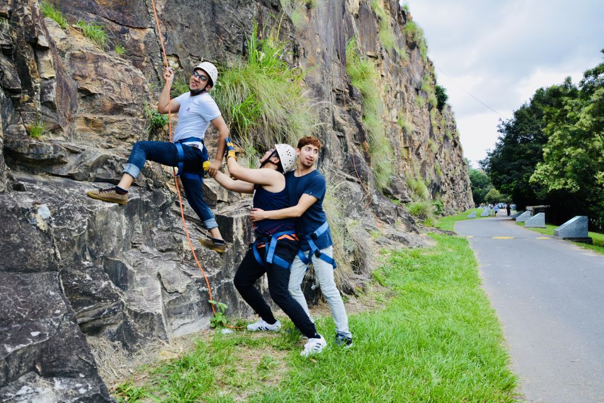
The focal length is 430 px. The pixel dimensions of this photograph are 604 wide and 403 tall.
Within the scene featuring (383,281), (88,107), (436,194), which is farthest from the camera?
(436,194)

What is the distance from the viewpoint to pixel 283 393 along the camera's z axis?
10.8 ft

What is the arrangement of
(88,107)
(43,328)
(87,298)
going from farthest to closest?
(88,107) > (87,298) > (43,328)

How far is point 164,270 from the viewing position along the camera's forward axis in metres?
4.53

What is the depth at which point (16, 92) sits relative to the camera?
4074 mm

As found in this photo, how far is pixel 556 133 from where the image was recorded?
23094 millimetres

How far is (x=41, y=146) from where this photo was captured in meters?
4.04

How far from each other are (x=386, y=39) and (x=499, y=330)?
19062 mm

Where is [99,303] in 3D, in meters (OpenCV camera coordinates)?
(-1.68, 0.85, 3.55)

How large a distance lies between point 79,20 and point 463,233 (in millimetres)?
18368

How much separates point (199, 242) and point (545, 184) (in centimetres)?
2745

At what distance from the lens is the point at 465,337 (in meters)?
4.81

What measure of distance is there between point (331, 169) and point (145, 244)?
574 centimetres

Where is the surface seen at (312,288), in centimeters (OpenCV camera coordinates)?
(16, 127, 627)

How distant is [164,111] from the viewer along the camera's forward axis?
476cm

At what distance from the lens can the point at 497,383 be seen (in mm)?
3863

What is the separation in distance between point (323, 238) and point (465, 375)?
1758 millimetres

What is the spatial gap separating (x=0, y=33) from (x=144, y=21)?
8.25ft

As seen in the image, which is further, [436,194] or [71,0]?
[436,194]

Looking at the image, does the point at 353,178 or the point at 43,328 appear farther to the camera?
the point at 353,178

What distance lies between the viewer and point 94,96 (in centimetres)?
523

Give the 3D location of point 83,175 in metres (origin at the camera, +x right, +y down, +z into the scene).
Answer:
(-2.22, -0.27, 4.36)
